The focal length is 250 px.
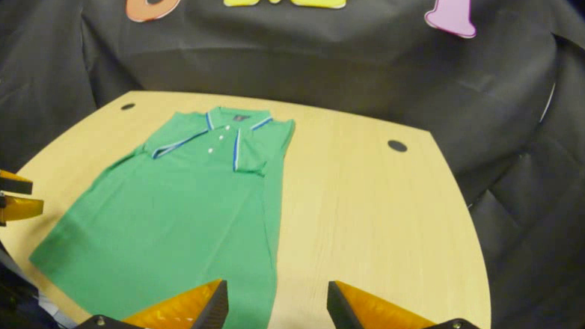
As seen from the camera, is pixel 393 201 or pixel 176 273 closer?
pixel 176 273

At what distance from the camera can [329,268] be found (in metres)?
0.275

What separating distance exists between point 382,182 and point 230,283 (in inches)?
12.98

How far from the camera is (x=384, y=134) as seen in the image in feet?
2.007

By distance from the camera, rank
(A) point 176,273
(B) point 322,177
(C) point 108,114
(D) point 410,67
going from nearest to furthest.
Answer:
(A) point 176,273 < (B) point 322,177 < (D) point 410,67 < (C) point 108,114

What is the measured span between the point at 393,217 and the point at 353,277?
0.467 feet

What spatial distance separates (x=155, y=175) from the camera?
0.398 meters

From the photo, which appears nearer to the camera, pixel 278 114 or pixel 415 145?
pixel 415 145

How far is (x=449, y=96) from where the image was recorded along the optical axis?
0.575 meters

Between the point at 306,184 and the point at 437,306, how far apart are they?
12.12 inches

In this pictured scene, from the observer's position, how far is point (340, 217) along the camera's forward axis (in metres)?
0.353

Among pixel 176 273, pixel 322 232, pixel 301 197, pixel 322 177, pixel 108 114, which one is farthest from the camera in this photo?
pixel 108 114

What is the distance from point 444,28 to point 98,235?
0.921m

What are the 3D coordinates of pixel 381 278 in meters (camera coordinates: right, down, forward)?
(0.119, 0.165, 0.263)

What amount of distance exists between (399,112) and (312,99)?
0.882 ft

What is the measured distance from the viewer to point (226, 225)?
1.055 feet

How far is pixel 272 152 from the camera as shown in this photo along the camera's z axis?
0.476 metres

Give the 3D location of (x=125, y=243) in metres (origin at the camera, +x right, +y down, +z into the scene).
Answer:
(-0.242, 0.126, 0.267)

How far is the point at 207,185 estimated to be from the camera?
0.390 m

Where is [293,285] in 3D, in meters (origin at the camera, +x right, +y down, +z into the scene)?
(0.003, 0.163, 0.252)

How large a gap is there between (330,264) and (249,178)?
217mm

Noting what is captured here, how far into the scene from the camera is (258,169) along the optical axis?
1.406 ft

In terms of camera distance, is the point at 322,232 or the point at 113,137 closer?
the point at 322,232
